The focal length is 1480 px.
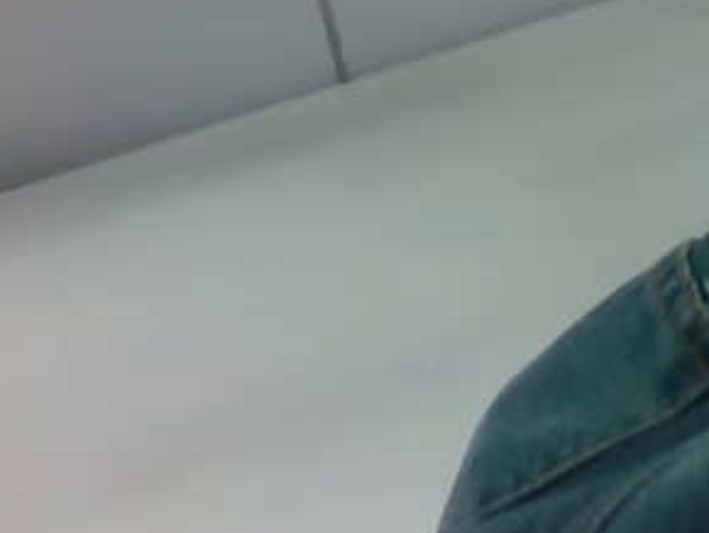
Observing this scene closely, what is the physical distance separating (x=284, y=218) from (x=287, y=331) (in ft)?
0.43

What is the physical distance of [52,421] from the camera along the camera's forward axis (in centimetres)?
55.4

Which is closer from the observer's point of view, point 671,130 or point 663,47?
point 671,130

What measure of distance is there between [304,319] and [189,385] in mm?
55

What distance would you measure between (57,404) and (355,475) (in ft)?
0.51

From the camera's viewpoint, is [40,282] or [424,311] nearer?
[424,311]

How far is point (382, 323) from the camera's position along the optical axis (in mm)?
560

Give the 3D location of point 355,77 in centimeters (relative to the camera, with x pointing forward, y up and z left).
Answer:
(91.9, 11.8, 0.0)

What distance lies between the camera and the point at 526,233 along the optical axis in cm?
60.7

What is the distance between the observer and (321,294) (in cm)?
60.1

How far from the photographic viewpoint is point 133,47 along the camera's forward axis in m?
0.87

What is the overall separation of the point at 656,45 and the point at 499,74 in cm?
9.2

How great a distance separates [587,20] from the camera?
0.92 m

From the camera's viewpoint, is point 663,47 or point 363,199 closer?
point 363,199

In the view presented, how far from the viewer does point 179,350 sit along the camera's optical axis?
0.59 metres

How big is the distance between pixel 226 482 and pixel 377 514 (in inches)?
2.45

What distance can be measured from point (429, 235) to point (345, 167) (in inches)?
5.13

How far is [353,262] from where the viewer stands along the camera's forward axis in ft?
2.06

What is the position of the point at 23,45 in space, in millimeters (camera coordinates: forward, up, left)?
(851, 124, 184)

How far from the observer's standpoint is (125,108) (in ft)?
2.89

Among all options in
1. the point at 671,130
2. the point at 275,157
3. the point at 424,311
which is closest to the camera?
the point at 424,311

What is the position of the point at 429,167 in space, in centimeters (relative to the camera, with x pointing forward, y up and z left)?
(72.0, 4.8, -3.6)

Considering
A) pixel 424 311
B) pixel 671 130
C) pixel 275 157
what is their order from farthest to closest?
pixel 275 157, pixel 671 130, pixel 424 311
